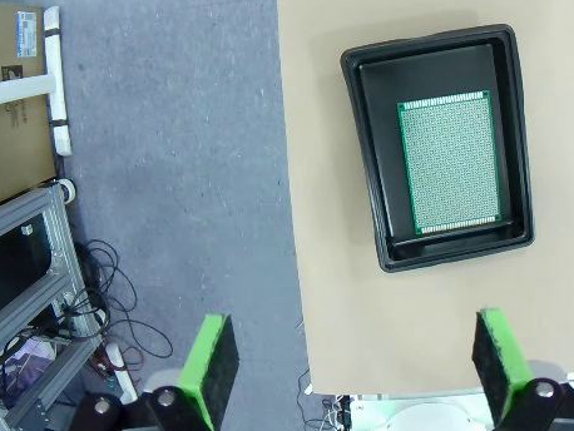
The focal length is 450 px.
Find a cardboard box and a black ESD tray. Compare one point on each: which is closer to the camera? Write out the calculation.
Cardboard box: at (6, 154), depth ~ 105.6 cm
Black ESD tray: at (367, 153), depth ~ 35.1 cm
Compare the depths: 35.1 < 105.6
Answer: black ESD tray
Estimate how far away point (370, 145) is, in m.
0.354
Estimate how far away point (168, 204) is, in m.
1.358
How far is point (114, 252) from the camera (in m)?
1.414
